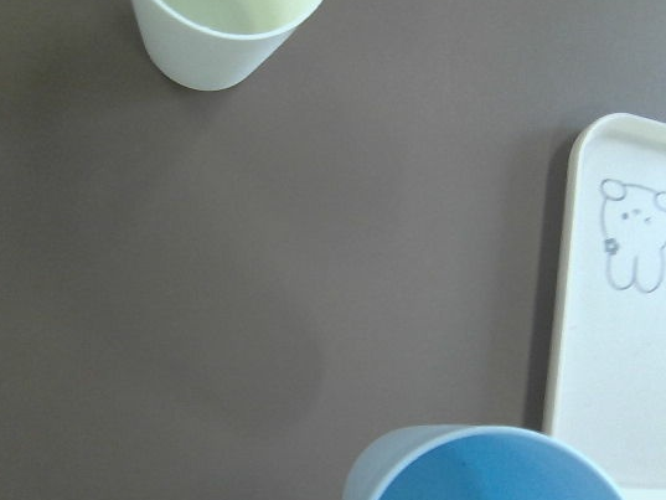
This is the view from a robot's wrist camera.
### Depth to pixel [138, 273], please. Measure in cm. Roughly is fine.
Maybe 26 cm.

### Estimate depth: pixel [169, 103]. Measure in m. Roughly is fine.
It's roughly 0.27 m from the lens.

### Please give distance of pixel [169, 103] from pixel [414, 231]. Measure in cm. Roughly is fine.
Just about 14 cm.

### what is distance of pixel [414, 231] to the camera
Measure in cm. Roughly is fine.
It's roughly 30 cm from the lens.

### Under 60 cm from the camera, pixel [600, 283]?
yes

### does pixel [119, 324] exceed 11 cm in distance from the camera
yes

